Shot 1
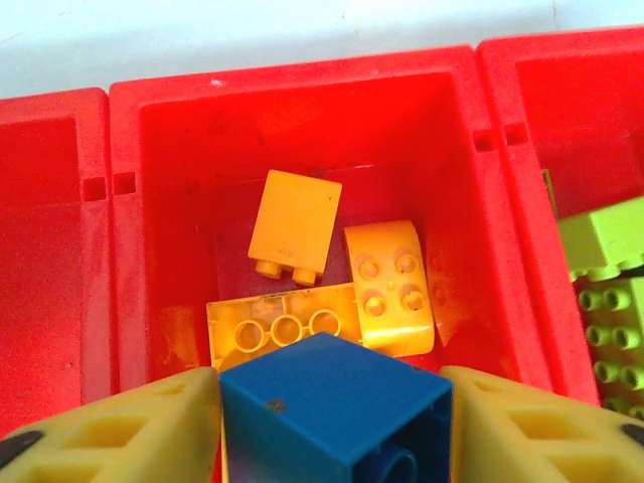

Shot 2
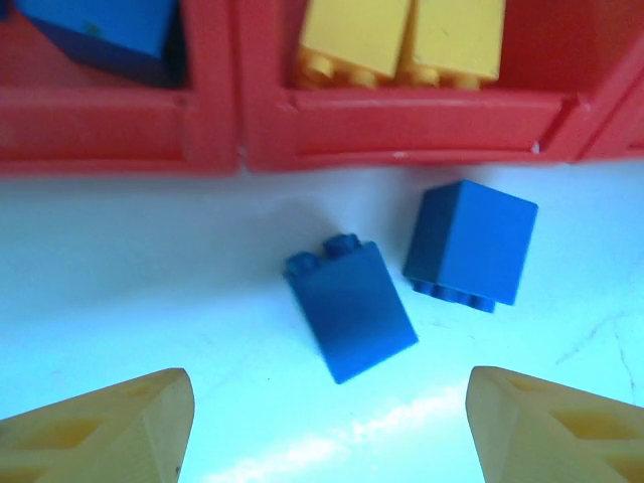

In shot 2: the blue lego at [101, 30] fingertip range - 11.7 cm
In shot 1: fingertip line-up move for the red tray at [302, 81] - 0.9 cm left, then 6.3 cm up
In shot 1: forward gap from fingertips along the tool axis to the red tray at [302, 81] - 6.8 cm
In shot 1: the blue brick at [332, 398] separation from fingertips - 2.2 cm
